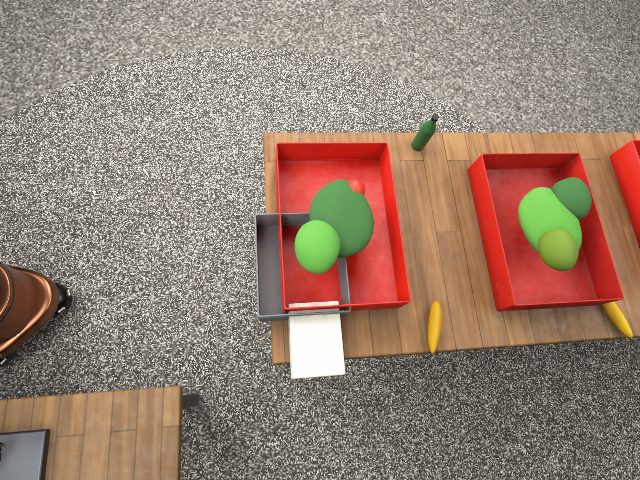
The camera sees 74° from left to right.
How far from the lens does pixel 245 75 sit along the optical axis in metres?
3.018

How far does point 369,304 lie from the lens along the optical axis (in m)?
1.636

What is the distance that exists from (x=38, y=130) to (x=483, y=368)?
10.348ft

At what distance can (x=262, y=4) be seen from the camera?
127.81 inches

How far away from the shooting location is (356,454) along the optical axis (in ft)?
7.580

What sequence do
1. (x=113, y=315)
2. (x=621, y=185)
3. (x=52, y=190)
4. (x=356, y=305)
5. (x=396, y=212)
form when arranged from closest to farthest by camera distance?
(x=356, y=305), (x=396, y=212), (x=621, y=185), (x=113, y=315), (x=52, y=190)

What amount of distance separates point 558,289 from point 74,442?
2056 millimetres

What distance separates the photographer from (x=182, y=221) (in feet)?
8.579

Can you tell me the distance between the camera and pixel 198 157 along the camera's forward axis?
2.768 m

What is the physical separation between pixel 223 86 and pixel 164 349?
180.7 cm

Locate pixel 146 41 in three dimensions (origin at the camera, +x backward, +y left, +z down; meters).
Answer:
(-3.009, 1.238, -1.416)

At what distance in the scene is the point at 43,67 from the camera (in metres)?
2.842

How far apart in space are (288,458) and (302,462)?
7.8 centimetres

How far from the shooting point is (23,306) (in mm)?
2006

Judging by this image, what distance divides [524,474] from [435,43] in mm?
3038

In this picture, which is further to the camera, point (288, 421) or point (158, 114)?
point (158, 114)

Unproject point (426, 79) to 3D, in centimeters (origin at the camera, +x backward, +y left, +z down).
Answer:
(-320.5, -80.9, -121.9)

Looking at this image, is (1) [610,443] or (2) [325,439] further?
(1) [610,443]

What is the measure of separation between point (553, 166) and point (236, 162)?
6.081 feet

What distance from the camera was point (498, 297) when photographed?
1824mm

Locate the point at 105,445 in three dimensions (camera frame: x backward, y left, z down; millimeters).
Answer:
(-1507, 766, 734)

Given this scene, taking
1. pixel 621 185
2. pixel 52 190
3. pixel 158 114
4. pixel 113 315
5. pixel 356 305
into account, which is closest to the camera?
pixel 356 305
